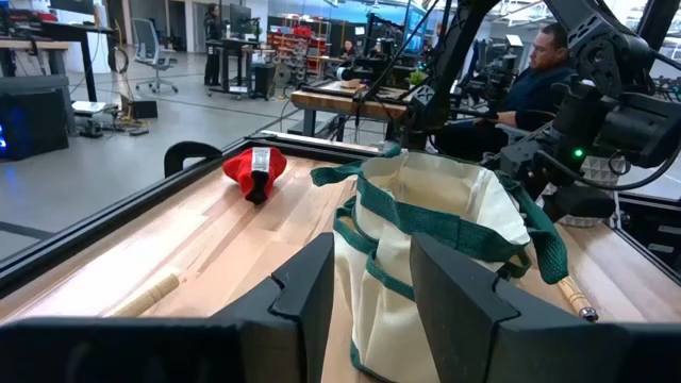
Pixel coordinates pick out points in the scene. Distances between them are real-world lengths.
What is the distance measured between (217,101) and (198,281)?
5.41 meters

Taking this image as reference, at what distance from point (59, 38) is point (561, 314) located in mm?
4470

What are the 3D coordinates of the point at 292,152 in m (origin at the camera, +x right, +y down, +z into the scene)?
(-0.119, -0.098, 0.807)

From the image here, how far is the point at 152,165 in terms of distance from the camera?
305.1 centimetres

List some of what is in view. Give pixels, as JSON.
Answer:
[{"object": "bag", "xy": [436, 222]}]

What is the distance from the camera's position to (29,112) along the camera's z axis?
2.83m

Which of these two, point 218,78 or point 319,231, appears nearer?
point 319,231

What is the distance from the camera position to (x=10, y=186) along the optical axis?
7.910 ft

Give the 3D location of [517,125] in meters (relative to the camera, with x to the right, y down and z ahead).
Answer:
(1.021, -0.407, 1.999)

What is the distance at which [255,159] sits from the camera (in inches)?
20.29

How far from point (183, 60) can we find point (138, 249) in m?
5.99

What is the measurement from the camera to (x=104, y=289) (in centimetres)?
33.7

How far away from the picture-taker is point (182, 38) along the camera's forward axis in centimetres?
534.6

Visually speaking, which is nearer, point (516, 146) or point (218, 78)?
point (516, 146)

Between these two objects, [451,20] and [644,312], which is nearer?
[644,312]

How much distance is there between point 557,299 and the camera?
400mm

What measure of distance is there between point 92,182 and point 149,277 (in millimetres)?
2851

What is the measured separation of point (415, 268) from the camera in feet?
0.33
